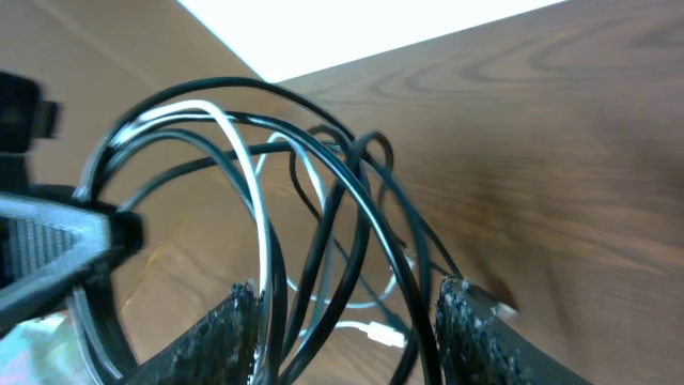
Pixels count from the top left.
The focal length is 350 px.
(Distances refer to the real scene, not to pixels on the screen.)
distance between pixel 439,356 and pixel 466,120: 414 mm
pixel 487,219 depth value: 360 mm
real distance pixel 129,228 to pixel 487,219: 324 mm
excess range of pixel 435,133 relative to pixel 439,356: 390 mm
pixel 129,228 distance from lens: 151 mm
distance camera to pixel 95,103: 807 mm
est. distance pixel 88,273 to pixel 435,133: 428 mm
